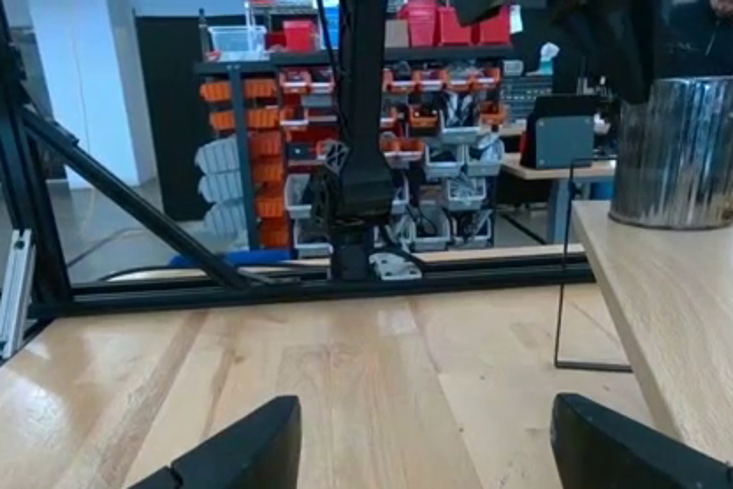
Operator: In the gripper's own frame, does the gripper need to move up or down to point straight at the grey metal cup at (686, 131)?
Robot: Up.
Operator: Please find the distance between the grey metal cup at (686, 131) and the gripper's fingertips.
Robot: 316mm.
